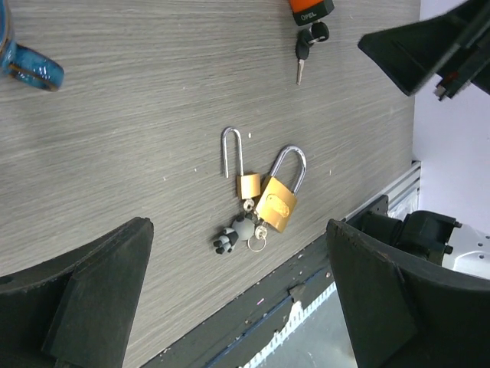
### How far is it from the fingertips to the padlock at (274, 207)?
0.221 m

